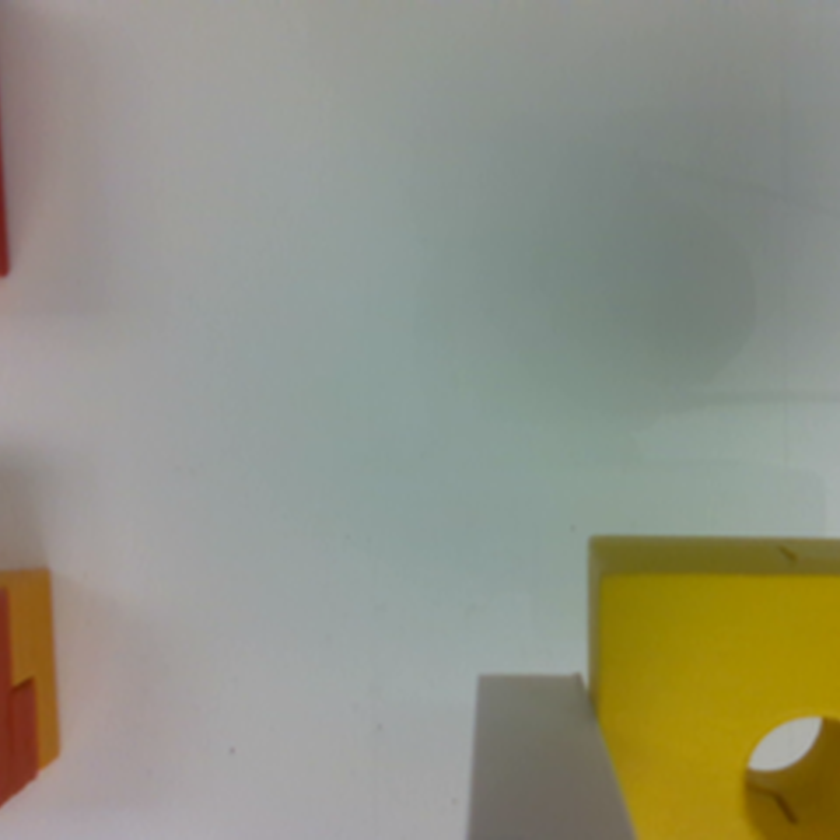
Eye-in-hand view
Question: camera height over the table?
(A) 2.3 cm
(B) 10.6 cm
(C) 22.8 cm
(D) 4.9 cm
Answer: C

